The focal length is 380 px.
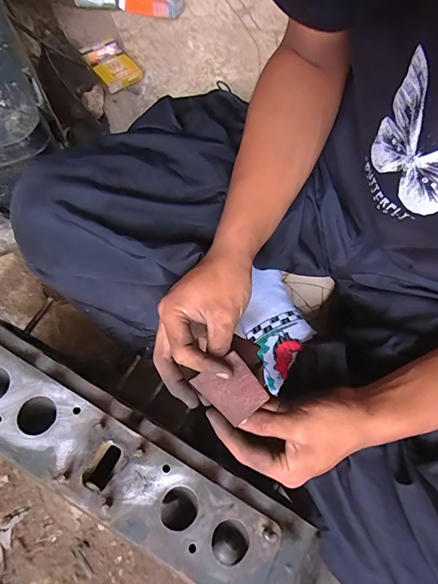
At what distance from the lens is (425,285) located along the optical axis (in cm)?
41.8

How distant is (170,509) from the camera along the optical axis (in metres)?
0.387

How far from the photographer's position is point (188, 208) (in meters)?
0.404

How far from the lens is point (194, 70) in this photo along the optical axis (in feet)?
2.255

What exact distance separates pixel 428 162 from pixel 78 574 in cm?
58.9

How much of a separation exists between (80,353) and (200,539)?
298 mm

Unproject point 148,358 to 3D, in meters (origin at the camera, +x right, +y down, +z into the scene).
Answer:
(-0.088, 0.083, 0.473)

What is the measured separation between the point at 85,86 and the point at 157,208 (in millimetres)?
449

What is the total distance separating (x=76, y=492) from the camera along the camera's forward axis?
34.0cm

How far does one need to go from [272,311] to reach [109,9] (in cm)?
67.0

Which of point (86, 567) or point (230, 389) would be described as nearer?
point (230, 389)

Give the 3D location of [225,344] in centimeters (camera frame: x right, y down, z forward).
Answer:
(0.6, 4.7, 34.3)

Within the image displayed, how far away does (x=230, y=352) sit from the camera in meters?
0.340

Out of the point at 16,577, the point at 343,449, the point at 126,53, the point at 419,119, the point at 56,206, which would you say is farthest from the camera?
the point at 126,53

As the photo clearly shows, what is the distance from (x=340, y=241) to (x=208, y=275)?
19.3 cm

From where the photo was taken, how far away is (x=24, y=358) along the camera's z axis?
15.30 inches

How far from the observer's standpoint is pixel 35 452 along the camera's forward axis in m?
0.348

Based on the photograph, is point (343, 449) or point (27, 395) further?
point (27, 395)

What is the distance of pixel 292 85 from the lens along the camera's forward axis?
38.4cm

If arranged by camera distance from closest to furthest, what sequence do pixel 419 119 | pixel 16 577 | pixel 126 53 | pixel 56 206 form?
pixel 419 119 → pixel 56 206 → pixel 16 577 → pixel 126 53

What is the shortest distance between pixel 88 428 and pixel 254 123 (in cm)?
34.5

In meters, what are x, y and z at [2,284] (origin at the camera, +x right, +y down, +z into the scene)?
(-0.335, -0.012, 0.593)

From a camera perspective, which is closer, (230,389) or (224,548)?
(230,389)
